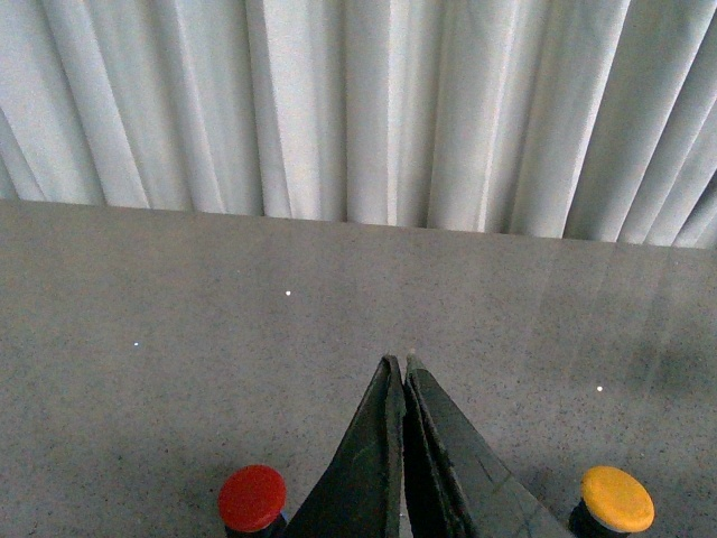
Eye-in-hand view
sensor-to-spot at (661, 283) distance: 59 centimeters.
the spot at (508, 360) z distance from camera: 45 centimeters.
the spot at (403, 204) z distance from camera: 71 centimeters.
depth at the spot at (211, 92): 63 centimeters.
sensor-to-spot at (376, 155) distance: 64 centimeters.
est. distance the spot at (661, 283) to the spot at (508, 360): 29 centimeters.
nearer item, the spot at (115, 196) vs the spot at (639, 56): The spot at (639, 56).
